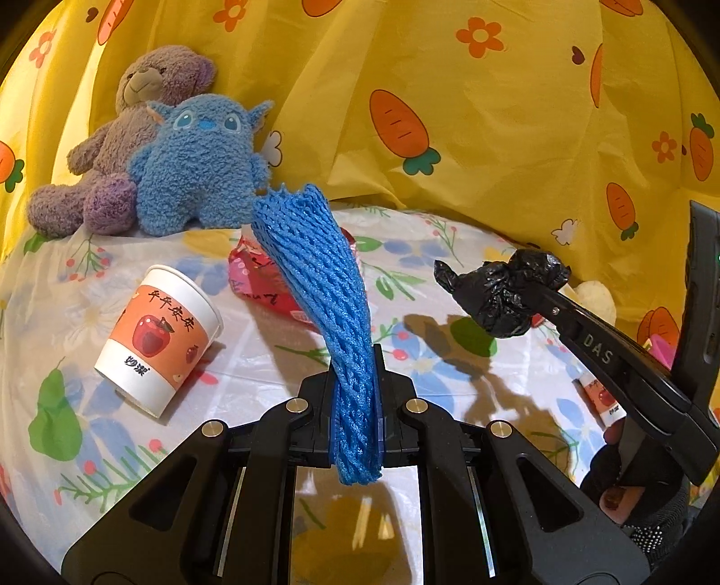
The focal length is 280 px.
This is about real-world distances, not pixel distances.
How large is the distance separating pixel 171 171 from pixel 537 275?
381mm

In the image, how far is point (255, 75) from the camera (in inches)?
11.97

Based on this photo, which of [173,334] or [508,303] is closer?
[173,334]

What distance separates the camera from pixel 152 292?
0.134 metres

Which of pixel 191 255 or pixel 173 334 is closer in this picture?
pixel 173 334

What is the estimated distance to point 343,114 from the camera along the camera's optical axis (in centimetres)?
30.0

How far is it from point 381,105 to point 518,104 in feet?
0.719

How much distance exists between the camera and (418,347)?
9.68 inches

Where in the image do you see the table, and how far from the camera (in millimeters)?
(252, 360), 194 millimeters

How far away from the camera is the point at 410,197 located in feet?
1.541

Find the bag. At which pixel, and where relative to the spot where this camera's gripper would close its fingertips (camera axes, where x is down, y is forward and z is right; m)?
(504, 292), offset (-0.030, 0.049, 0.108)

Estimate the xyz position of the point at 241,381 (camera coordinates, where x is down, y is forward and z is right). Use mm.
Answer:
(68, 176, -82)

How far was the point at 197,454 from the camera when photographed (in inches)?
2.09

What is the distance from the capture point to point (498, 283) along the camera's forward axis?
0.596 ft

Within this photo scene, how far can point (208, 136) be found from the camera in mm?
265

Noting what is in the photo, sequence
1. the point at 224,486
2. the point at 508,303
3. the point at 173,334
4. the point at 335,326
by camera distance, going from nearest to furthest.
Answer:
the point at 224,486 → the point at 335,326 → the point at 173,334 → the point at 508,303

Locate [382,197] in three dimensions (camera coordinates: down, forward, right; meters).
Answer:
(-0.152, 0.451, 0.045)

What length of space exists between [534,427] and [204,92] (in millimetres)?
671

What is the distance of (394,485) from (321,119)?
1.274 feet
